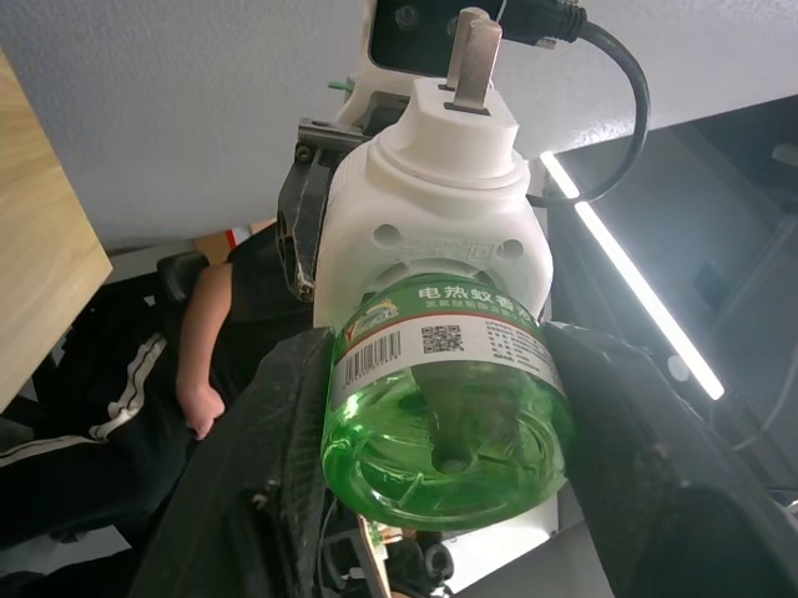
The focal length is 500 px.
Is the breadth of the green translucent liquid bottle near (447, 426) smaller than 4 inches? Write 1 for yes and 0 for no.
1

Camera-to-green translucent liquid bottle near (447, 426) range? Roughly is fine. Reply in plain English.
The depth is 3 inches.

